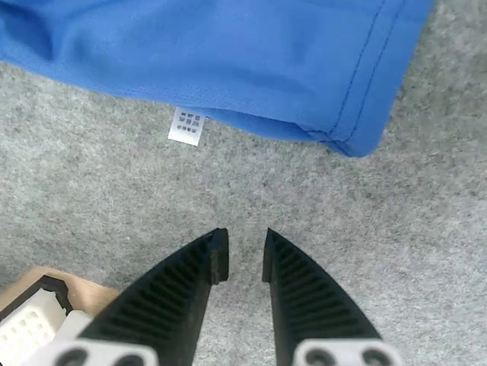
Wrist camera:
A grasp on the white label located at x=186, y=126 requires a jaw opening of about 13 mm.
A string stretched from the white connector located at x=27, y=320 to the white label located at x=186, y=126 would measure 173 mm.
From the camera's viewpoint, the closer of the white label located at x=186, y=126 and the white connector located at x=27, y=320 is the white label.
